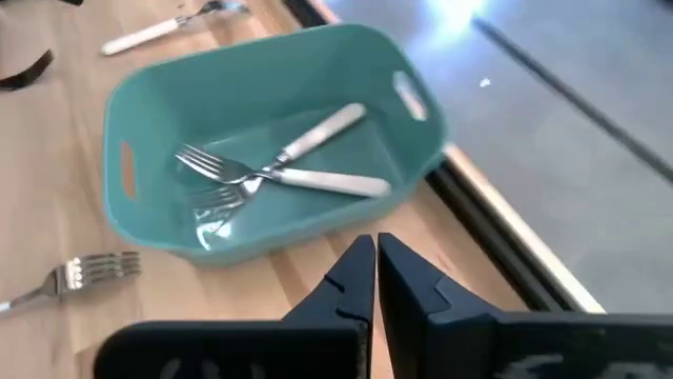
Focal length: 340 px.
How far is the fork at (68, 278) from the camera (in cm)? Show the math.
Physical size ≈ 2.0 cm
Edges: (64, 264), (72, 291)
Size in the image = sqrt((72 - 64)^2 + (291 - 264)^2) = 28 px
Depth = focal length * physical size / size in the image = 340 * 2.0 / 28 = 24.3 cm
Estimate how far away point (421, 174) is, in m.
0.210
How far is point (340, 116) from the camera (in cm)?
30.4
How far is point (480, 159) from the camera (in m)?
1.400
